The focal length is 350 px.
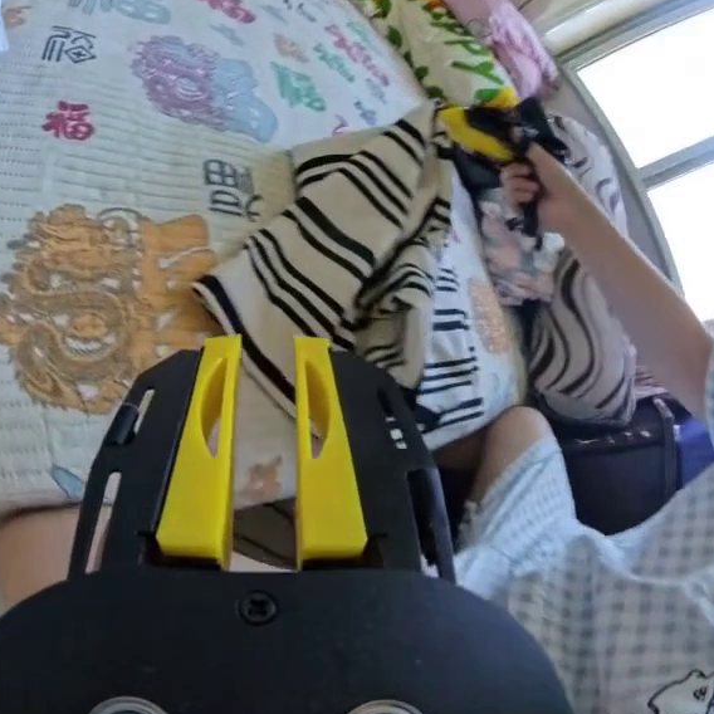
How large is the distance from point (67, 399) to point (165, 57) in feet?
1.184

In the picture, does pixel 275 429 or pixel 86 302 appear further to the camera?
pixel 275 429

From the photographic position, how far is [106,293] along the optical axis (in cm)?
18.8

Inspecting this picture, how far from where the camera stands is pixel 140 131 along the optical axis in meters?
0.221

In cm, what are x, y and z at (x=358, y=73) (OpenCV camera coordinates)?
(3.6, -55.3, 56.5)

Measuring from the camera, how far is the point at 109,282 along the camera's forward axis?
192 mm

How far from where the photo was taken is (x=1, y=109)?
0.129 metres

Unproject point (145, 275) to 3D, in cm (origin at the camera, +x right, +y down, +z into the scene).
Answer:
(-14.7, -5.7, 21.2)

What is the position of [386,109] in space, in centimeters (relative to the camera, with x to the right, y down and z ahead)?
(8.3, -47.9, 59.8)

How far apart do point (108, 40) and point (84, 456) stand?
390 mm

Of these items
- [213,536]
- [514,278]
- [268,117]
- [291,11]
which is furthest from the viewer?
[514,278]

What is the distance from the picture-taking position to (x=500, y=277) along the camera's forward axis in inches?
30.24

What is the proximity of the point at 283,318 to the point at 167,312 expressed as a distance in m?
0.091

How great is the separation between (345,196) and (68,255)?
23.0 cm

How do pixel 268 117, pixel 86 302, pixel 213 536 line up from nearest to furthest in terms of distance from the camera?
1. pixel 213 536
2. pixel 86 302
3. pixel 268 117

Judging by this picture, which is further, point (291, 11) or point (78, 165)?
point (291, 11)

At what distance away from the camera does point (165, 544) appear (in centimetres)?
5.6

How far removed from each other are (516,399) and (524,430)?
98 mm

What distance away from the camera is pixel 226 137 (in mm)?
289

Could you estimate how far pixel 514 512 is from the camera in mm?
446

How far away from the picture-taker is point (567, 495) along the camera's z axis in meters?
0.509

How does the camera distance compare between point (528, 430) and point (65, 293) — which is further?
point (528, 430)

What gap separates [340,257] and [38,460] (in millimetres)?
264
